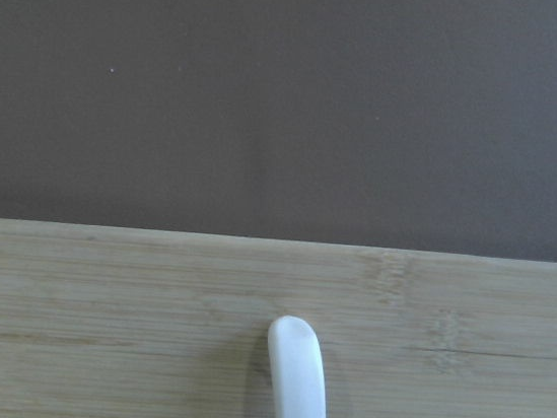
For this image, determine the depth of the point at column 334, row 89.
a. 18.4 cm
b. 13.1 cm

a. 18.4 cm

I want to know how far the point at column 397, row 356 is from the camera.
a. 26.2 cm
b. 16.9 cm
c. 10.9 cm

b. 16.9 cm

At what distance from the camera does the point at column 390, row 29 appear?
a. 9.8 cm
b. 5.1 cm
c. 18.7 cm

c. 18.7 cm

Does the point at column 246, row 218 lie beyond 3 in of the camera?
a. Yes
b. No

a. Yes

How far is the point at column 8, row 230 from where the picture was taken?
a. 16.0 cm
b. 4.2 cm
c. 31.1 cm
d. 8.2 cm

a. 16.0 cm

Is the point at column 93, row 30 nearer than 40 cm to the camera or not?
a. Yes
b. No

a. Yes

